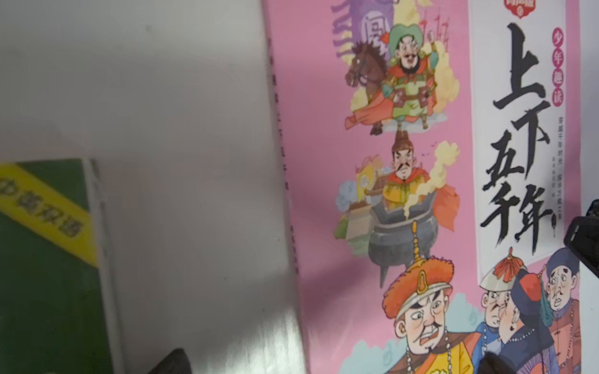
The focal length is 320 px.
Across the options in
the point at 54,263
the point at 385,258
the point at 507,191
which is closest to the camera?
the point at 54,263

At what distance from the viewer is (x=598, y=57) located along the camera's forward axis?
175 mm

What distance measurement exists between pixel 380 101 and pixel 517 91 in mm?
83

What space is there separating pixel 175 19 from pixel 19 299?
74 mm

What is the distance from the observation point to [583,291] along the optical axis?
0.611ft

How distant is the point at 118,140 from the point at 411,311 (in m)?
0.12

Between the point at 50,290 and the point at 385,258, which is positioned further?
the point at 385,258

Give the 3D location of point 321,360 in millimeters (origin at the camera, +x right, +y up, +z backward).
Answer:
(9, -60, -119)

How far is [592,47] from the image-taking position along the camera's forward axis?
172mm

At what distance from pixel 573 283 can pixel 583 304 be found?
0.02 meters

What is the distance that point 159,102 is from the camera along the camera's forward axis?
9.4 cm

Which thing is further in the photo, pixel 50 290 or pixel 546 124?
pixel 546 124

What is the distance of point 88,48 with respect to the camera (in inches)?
3.45

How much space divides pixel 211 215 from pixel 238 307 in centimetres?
2.9

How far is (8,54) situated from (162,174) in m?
0.04

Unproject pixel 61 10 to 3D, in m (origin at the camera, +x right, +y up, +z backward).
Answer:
(-0.058, 0.041, -0.085)

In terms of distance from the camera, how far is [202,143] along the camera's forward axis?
0.10 meters

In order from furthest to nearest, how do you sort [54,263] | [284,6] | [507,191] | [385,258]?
[507,191], [385,258], [284,6], [54,263]

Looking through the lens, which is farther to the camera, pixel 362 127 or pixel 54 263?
pixel 362 127

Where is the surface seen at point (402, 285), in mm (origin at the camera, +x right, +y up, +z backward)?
(43, -39, -131)

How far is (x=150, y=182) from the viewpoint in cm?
9.5

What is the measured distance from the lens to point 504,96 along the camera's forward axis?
0.15 metres

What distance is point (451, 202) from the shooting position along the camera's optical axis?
0.14 meters
